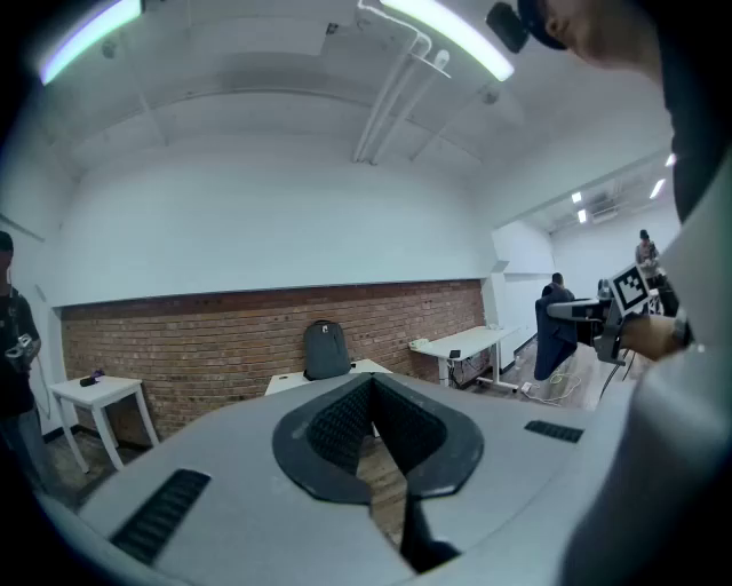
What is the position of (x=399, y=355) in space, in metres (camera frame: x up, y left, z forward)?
(-0.615, -0.301, 1.570)

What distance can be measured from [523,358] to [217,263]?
3.934 meters

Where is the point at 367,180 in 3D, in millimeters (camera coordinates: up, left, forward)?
(1118, 3, 1567)

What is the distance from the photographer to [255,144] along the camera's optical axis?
1.138 metres

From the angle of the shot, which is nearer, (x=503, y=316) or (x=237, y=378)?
(x=237, y=378)

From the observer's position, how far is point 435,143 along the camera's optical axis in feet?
5.613

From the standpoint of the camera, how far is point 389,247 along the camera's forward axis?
5.003 ft

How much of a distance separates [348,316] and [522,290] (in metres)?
3.080

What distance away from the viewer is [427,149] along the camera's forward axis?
1.790m

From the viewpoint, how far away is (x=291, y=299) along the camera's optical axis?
4.273 feet

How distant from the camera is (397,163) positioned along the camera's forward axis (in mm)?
1790

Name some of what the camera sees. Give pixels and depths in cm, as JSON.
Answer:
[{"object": "backpack", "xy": [325, 350], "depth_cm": 111.0}]

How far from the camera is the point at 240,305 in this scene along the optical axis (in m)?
1.149

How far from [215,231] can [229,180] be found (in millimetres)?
473

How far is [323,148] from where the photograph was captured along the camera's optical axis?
142.6 centimetres

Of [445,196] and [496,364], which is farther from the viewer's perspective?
[445,196]

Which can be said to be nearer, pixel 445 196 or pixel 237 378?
pixel 237 378

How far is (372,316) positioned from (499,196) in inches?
94.38
